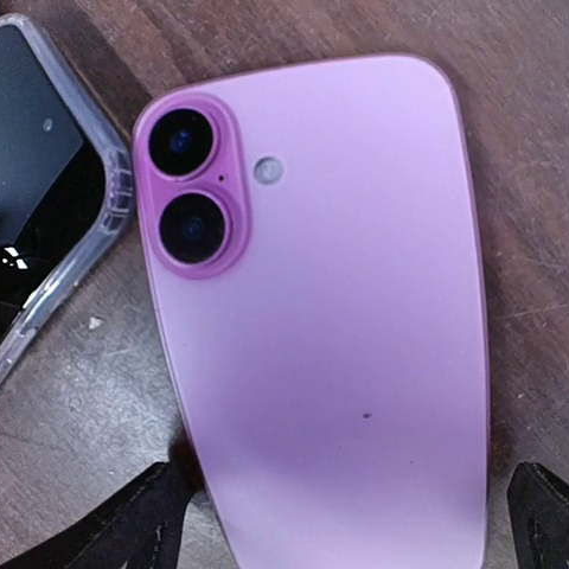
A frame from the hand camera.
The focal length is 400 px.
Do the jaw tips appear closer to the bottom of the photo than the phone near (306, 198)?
yes

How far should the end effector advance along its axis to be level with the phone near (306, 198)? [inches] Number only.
0.6

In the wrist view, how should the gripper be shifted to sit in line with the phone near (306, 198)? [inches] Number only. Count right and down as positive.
-0.3, -2.8

